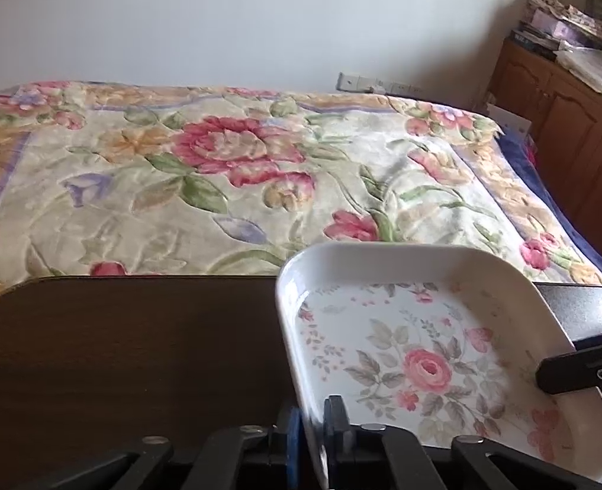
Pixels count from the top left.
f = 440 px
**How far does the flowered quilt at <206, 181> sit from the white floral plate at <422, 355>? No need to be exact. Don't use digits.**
Sixty-two centimetres.

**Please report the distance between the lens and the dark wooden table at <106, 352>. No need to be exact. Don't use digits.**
Seventeen centimetres.

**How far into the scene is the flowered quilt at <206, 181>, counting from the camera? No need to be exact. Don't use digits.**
Seventy-five centimetres.

